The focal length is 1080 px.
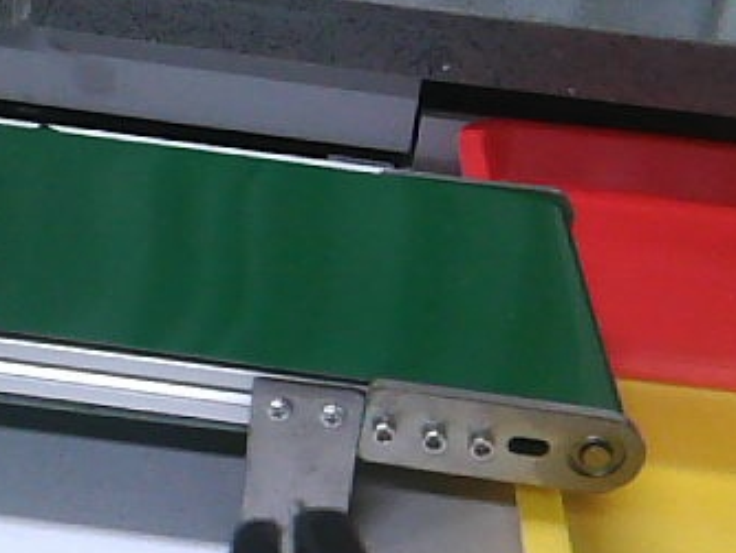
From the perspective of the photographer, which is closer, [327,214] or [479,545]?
[479,545]

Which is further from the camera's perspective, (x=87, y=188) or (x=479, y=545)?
(x=87, y=188)

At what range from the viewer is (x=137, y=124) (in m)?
0.642

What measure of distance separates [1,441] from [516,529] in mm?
182

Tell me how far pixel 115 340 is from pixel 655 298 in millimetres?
298

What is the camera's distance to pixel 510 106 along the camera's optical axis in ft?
2.059

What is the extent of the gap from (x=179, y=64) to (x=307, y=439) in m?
0.355

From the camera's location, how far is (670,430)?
1.345 feet

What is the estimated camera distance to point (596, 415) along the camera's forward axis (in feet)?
1.036

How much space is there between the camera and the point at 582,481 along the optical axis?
0.324 metres

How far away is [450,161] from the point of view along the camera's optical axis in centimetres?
64.0

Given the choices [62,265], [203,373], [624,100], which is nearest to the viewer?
[203,373]

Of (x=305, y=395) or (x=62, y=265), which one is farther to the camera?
(x=62, y=265)

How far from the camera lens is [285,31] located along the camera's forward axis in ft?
1.938

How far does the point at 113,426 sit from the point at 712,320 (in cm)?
28.3

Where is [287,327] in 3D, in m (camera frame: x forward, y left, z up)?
(0.337, 0.025, -0.016)

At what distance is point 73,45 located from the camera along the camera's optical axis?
2.015 feet

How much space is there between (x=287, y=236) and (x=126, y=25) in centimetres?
25.9

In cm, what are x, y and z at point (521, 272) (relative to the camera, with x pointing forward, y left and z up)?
(38.8, -5.4, 0.1)

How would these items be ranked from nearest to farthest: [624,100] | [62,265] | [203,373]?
[203,373], [62,265], [624,100]

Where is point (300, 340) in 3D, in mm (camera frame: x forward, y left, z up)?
(332, 21, -20)

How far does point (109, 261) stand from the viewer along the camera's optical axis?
0.357 m

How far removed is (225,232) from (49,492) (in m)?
0.109
